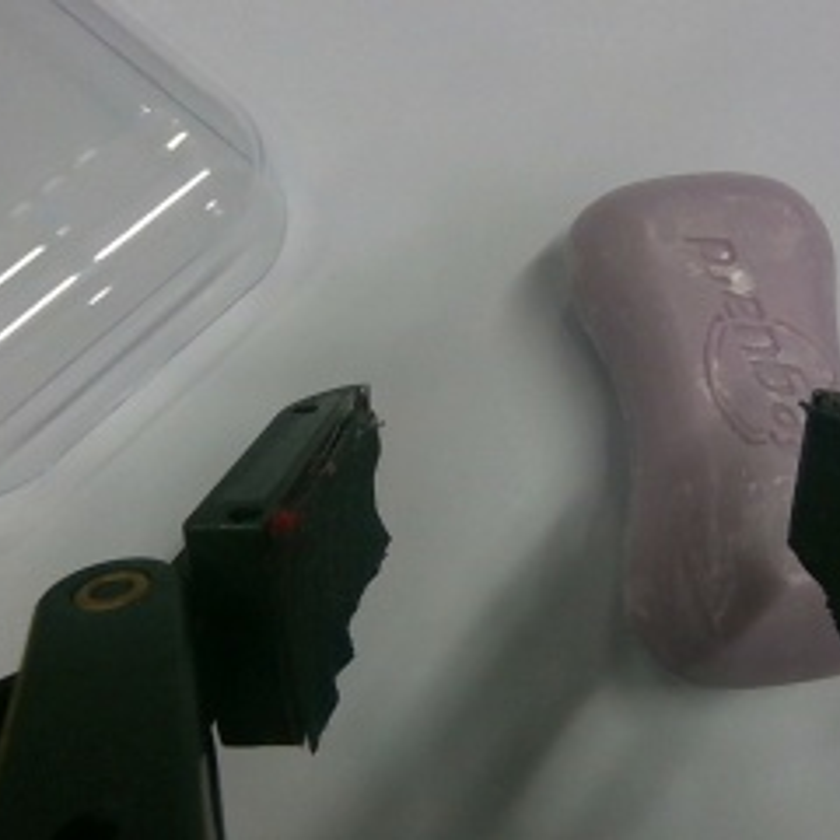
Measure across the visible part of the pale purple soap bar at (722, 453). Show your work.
Physical size ≈ 8.7 cm
Endpoints: (692, 175), (748, 683)
Size in the image = √((748 − 692)² + (683 − 175)²) = 511 px
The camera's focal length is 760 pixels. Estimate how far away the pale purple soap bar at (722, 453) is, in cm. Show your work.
Distance from the camera = focal length × physical size ÷ size in the image = 760 × 8.7 ÷ 511 = 12.9 cm
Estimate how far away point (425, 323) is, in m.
0.16
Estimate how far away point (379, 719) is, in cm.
13.1
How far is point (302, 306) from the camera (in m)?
0.16
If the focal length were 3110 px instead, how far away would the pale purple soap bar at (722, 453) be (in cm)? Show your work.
Distance from the camera = focal length × physical size ÷ size in the image = 3110 × 8.7 ÷ 511 = 52.9 cm
